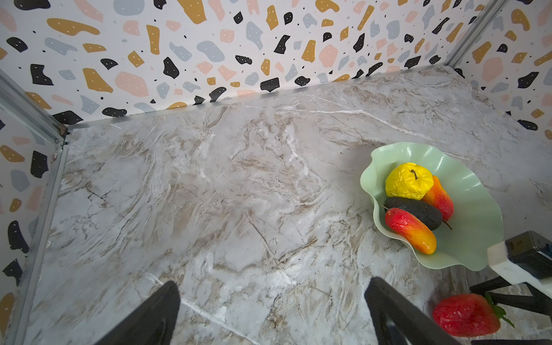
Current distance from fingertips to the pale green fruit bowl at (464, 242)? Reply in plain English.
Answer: Straight-line range from the fingertips to the pale green fruit bowl: 392 mm.
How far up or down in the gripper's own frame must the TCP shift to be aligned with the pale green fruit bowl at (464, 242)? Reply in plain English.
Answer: For the arm to point straight at the pale green fruit bowl at (464, 242), its up/down shift in the end effector's frame is 142 mm down.
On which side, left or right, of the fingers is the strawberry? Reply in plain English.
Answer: To line up with the strawberry, the gripper must shift right.
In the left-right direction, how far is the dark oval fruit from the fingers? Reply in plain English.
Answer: The lateral shift required before the jaws line up with the dark oval fruit is 255 mm to the right.
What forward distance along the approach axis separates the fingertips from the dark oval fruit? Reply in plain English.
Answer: The along-axis distance from the fingertips to the dark oval fruit works out to 207 mm.
